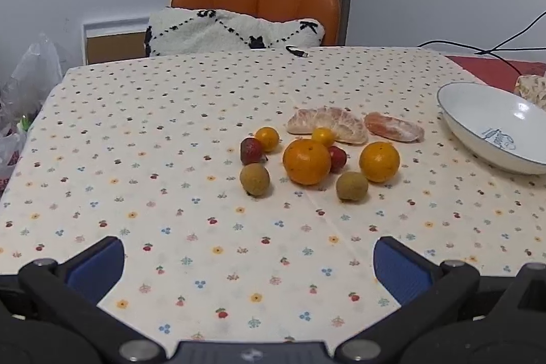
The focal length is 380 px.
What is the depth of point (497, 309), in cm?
6.4
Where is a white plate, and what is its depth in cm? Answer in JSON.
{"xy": [507, 130], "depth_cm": 43.2}
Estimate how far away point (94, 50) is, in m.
1.59
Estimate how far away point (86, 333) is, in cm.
6.3
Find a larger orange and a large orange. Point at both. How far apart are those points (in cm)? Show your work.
Larger orange: at (306, 160), depth ~ 32.1 cm
Large orange: at (380, 160), depth ~ 32.9 cm
Difference in the image plane ~ 7.0 cm
Depth difference = 32.9 - 32.1 = 0.8 cm
Total distance = sqrt(difference in the image plane**2 + depth difference**2) = sqrt(7.0**2 + 0.8**2) = 7.0 cm
